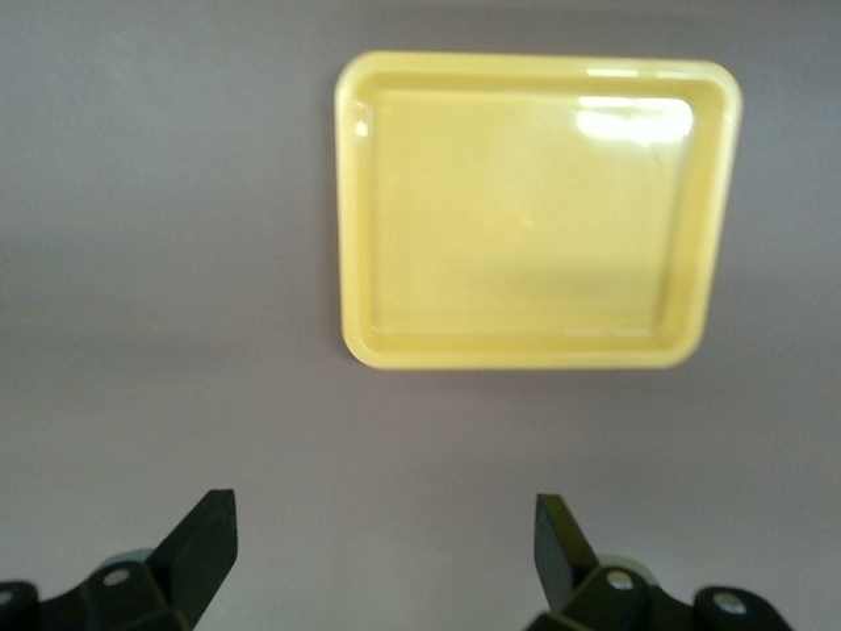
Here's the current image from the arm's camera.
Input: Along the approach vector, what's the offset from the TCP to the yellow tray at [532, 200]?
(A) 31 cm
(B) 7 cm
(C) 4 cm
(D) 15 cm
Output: A
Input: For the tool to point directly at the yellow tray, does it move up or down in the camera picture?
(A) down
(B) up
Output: B
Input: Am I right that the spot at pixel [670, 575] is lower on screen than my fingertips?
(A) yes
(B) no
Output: A
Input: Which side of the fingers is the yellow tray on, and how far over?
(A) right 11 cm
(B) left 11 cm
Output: A
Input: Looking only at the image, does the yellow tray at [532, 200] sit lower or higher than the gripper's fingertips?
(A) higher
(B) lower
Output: A
